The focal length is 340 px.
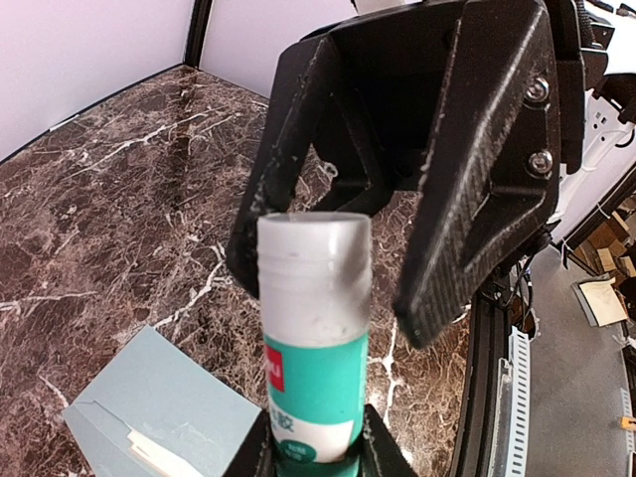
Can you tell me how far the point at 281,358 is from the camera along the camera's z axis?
6.6 cm

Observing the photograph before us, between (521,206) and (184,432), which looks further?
(184,432)

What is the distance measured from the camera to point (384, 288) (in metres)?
0.430

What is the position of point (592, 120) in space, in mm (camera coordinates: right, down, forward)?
(353, -149, 305)

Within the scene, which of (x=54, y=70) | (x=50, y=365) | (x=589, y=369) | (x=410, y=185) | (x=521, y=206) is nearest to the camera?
(x=521, y=206)

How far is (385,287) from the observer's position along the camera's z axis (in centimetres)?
43.2

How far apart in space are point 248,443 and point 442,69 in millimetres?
114

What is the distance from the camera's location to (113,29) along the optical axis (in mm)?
456

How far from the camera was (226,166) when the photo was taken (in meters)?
0.486

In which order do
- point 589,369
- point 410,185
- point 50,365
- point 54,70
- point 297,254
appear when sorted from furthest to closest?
point 589,369 → point 54,70 → point 50,365 → point 410,185 → point 297,254

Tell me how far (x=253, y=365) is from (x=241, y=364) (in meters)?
0.012

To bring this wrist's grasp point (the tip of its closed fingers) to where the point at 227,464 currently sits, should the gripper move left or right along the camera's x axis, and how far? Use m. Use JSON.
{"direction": "left", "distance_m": 0.073}

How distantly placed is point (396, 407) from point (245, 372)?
0.537 feet

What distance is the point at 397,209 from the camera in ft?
1.812

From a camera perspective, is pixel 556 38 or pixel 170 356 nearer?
pixel 556 38

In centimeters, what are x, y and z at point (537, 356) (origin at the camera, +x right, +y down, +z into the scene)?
(35.8, 18.3, 43.4)

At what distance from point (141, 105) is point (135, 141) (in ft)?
0.366

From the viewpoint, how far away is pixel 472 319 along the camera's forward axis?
17.50 inches

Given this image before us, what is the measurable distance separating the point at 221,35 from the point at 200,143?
368 mm

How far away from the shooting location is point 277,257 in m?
0.062

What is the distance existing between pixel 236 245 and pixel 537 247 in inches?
19.95

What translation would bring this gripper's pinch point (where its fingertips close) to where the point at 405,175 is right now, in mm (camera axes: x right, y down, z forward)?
(35, -79, 35)

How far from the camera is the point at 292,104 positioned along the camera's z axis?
8.5cm

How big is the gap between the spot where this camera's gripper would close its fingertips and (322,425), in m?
0.029

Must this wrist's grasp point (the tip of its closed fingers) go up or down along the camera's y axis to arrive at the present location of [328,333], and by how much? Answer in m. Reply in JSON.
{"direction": "up", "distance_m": 0.036}

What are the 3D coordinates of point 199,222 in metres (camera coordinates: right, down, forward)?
(-0.136, -0.022, 0.405)

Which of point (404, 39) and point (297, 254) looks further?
point (404, 39)
